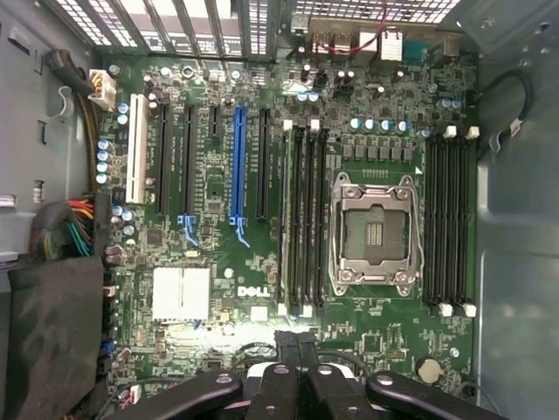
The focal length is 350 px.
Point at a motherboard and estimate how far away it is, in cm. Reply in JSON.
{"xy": [311, 165], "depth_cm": 29.0}
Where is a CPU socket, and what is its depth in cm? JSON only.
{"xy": [376, 244], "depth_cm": 29.1}
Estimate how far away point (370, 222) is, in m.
0.291
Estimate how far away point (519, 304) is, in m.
0.250
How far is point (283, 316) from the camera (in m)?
0.288
